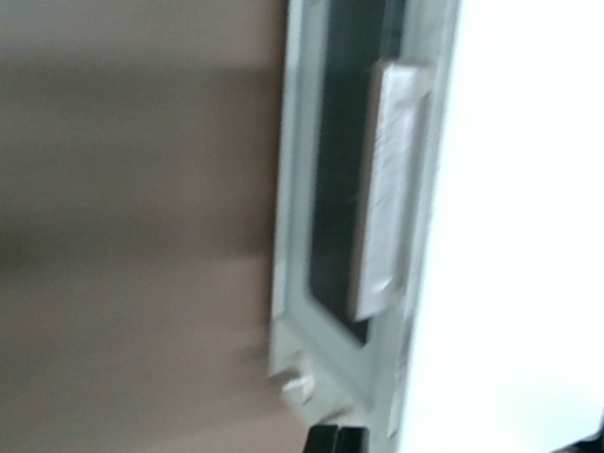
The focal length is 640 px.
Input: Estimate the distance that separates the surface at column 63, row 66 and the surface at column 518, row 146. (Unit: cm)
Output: Approximately 27.9 centimetres.
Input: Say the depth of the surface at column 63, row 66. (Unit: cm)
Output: Approximately 41.4 centimetres.
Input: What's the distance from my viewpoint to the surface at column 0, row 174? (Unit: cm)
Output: Approximately 41.9 centimetres.
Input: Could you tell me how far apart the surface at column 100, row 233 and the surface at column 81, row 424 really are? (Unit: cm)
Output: Approximately 15.3 centimetres.
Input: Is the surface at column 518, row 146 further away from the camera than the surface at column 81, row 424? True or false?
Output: False.
